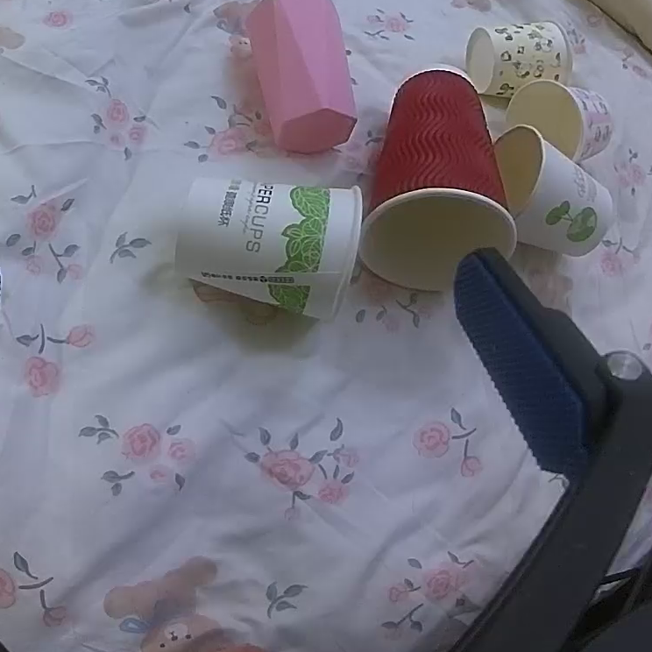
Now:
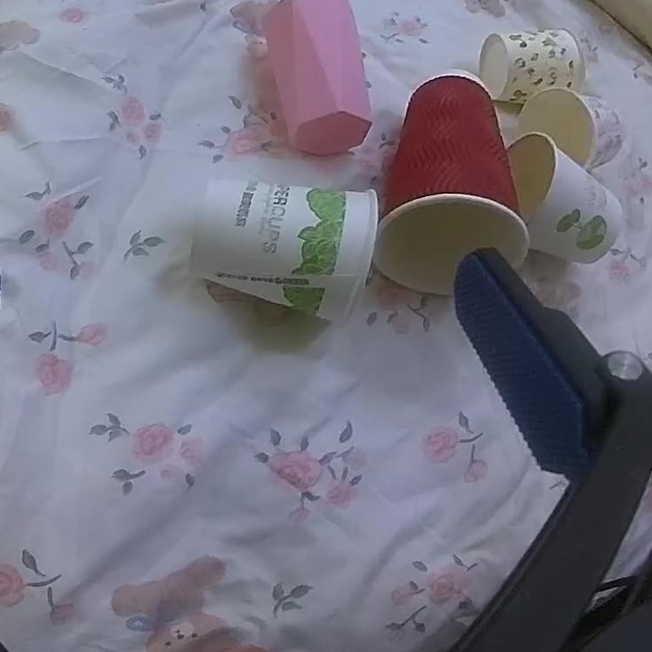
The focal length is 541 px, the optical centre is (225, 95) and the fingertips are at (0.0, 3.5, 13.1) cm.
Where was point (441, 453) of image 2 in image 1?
[435, 448]
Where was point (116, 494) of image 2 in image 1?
[106, 495]
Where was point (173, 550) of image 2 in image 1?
[168, 549]
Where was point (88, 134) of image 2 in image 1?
[73, 137]
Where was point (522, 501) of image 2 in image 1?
[520, 495]
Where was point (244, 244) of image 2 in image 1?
[228, 243]
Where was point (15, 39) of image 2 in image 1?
out of view
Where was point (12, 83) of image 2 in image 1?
out of view
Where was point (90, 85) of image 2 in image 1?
[74, 88]
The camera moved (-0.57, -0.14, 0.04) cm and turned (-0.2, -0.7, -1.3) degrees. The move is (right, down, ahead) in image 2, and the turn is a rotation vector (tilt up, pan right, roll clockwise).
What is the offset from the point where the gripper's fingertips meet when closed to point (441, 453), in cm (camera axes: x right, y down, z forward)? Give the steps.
In image 1: (435, 448)
Lens distortion: too large to triangulate
Estimated depth ≈ 21.9 cm
Right of the camera ≈ 11.2 cm
Down from the camera ≈ 18.6 cm
Offset = (right, down, depth) - fingertips = (11.2, 18.6, 21.9) - (0.0, 3.5, 13.1) = (11.2, 15.1, 8.8) cm
Is that point where the fingertips would close? no
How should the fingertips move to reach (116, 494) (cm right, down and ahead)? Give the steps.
In image 1: (106, 495)
Lens distortion: too large to triangulate
Estimated depth ≈ 18.4 cm
Right of the camera ≈ -4.8 cm
Down from the camera ≈ 17.4 cm
Offset = (right, down, depth) - fingertips = (-4.8, 17.4, 18.4) - (0.0, 3.5, 13.1) = (-4.8, 13.9, 5.3) cm
Is that point where the fingertips would close? no
